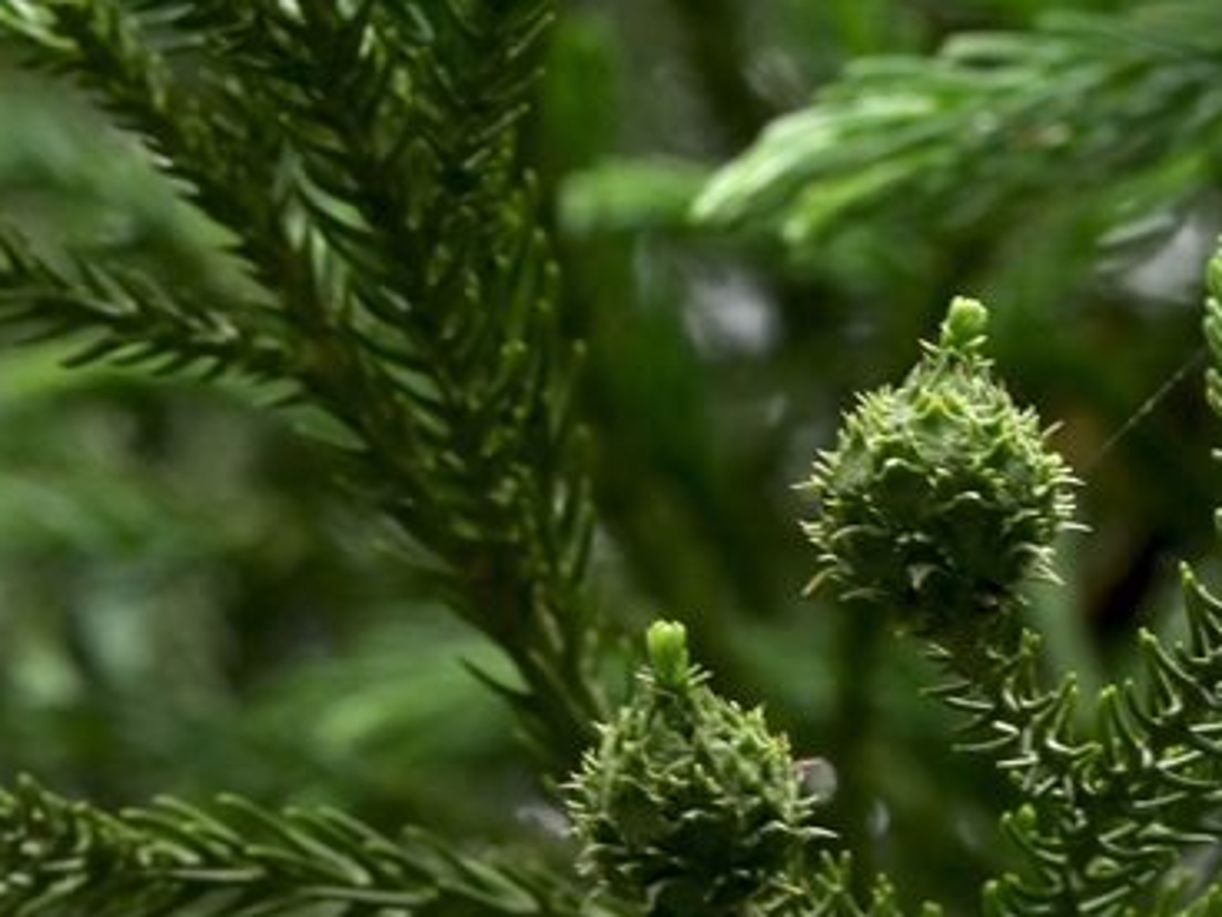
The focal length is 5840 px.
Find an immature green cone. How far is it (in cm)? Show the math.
Location: (938, 493)
Edge pixels: (921, 636), (967, 297)
Size in pixels = √((967 − 921)² + (636 − 297)²) = 342 px
Physical size ≈ 2.2 cm
Depth = focal length × physical size / size in pixels = 5840 × 2.2 / 342 = 37.6 cm
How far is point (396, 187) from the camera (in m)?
0.399
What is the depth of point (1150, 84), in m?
0.474
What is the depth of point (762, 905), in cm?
39.0
